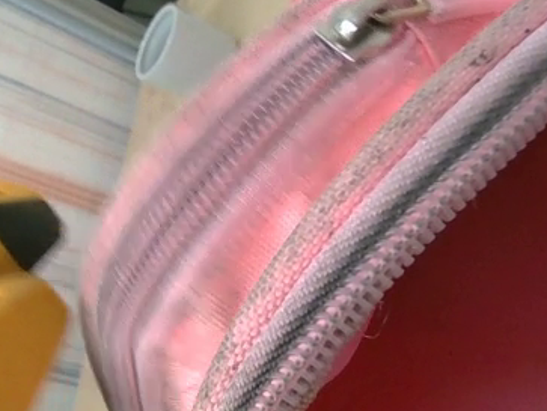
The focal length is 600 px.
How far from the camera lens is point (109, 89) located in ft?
2.669

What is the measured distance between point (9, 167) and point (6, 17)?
19.5 cm

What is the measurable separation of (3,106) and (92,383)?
1.200 ft

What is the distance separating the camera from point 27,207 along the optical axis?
0.156 m

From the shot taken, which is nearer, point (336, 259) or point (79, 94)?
point (336, 259)

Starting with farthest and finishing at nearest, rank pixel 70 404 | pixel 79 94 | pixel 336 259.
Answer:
pixel 79 94
pixel 70 404
pixel 336 259

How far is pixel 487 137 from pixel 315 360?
1.23 inches

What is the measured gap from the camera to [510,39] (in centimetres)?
7.5

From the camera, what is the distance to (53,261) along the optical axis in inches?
28.12

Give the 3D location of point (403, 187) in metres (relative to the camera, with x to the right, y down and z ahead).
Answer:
(0.014, -0.002, 0.069)

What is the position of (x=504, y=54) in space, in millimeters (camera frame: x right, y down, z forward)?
(27, -17, 74)

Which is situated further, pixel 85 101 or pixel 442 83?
pixel 85 101

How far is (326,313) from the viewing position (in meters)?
0.067

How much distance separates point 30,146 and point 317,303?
739 mm

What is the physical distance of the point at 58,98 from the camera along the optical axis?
2.519 feet

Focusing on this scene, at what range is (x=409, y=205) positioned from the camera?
2.70 inches

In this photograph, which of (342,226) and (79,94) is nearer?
(342,226)

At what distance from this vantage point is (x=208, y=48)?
0.551 metres

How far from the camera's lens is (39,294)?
123mm

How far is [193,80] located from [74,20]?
33.5 cm

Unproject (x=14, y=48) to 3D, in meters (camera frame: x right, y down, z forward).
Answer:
(-0.330, -0.200, 0.741)

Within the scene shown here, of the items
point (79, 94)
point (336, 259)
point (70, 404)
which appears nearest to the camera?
point (336, 259)
